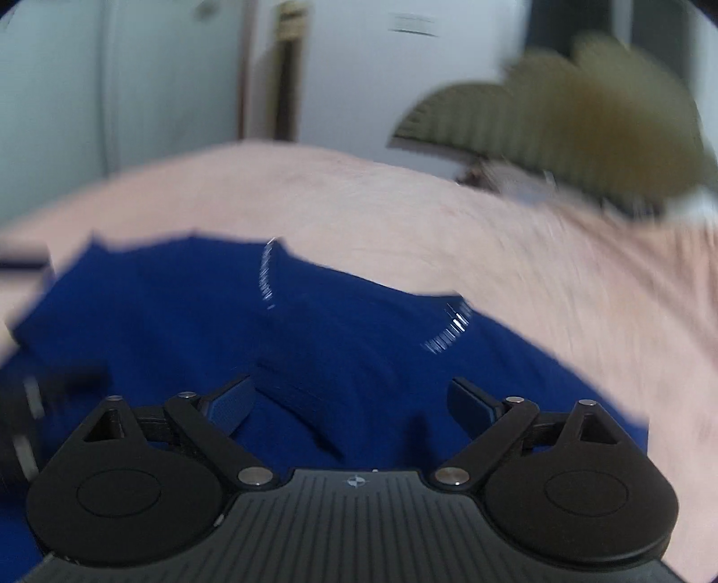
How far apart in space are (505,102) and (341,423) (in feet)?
4.94

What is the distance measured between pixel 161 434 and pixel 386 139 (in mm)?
1557

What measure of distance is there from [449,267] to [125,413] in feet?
0.97

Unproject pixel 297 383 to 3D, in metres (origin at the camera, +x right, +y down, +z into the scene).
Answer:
(-0.033, 0.045, 0.175)

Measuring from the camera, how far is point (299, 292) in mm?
239

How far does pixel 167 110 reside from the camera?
101.4 centimetres

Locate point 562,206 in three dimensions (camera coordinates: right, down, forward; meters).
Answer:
(0.417, -0.194, 0.565)

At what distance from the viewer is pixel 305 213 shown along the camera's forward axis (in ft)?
1.24

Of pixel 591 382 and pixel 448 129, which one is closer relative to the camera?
pixel 591 382

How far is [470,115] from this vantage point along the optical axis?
48.35 inches

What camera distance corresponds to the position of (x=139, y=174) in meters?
0.46

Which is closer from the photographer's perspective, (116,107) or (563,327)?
(563,327)

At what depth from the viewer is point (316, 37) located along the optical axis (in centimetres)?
117.6

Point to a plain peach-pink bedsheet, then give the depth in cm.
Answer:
(404, 211), 41.9 cm

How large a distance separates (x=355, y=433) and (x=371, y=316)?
3.45 inches

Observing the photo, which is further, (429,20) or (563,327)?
(429,20)

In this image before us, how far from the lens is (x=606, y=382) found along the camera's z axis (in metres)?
0.21

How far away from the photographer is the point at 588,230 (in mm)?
493
